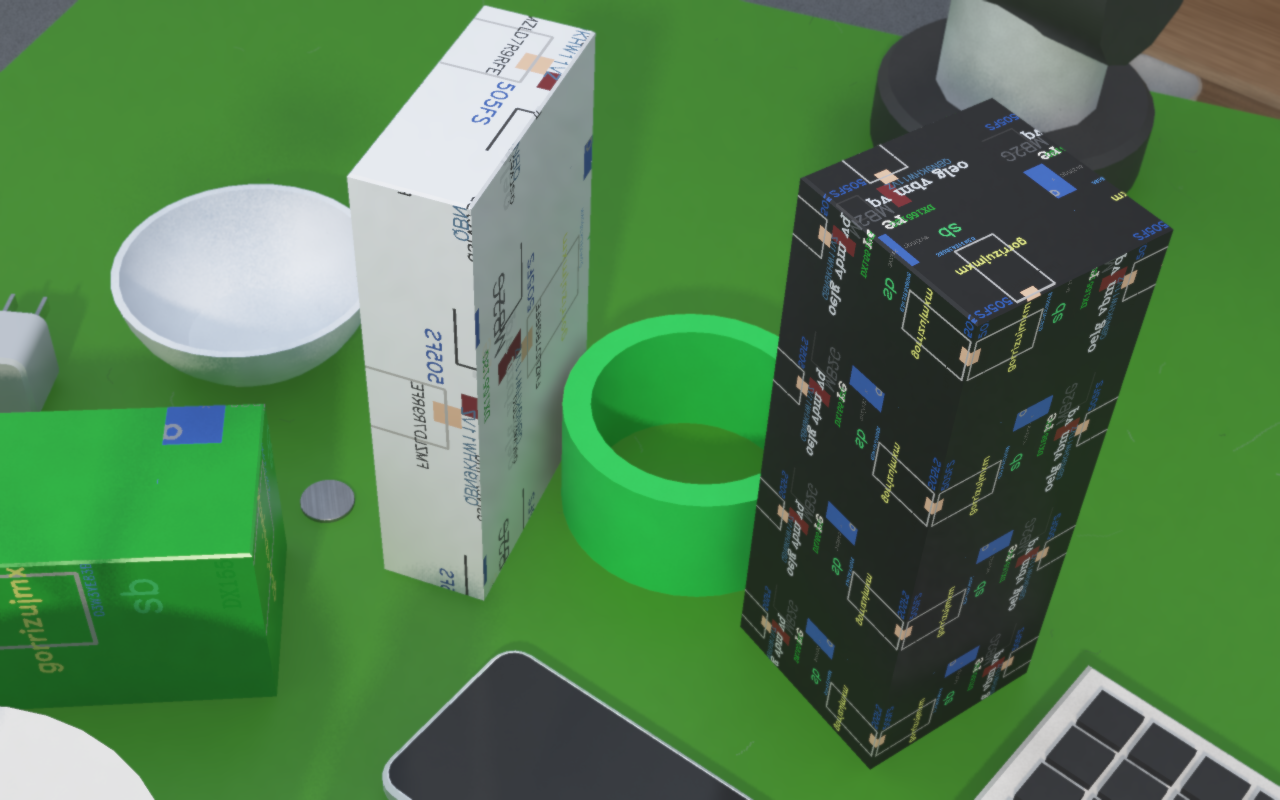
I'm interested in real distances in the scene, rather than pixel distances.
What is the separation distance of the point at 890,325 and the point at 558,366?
185mm

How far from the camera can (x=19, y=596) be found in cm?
53.1

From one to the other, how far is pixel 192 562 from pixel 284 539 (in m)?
0.090

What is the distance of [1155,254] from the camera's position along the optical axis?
0.463 m

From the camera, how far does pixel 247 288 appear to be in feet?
2.346

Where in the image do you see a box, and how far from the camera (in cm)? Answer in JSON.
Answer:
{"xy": [937, 416], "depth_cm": 45.9}

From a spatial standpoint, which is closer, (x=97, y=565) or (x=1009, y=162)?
(x=1009, y=162)

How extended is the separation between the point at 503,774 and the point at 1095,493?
0.255m

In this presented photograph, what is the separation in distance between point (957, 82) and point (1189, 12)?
90.2 cm

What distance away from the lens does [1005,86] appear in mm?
750

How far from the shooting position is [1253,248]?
76.8 cm

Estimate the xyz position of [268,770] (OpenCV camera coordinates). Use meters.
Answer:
(-0.119, 0.119, 0.559)

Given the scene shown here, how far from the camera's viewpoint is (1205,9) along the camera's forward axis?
5.165 feet

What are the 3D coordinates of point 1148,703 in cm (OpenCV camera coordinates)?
(16.8, 10.0, 57.8)

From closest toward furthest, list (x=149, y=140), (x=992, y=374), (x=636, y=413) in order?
1. (x=992, y=374)
2. (x=636, y=413)
3. (x=149, y=140)

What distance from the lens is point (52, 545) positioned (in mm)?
527

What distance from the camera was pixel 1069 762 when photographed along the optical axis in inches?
21.81

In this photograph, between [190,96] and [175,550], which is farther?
[190,96]
